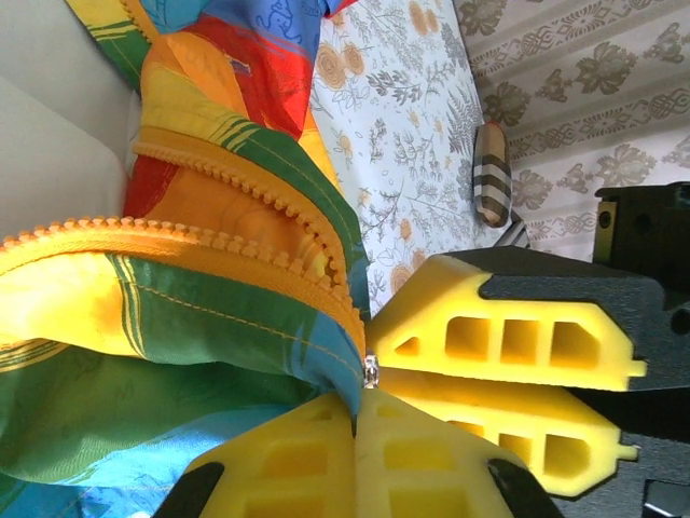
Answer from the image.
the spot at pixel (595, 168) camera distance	613 millimeters
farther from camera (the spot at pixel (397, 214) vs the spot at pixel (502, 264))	The spot at pixel (397, 214)
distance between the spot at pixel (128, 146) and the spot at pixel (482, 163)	451 millimeters
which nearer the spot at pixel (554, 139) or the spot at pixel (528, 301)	The spot at pixel (528, 301)
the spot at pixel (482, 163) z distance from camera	551 millimeters
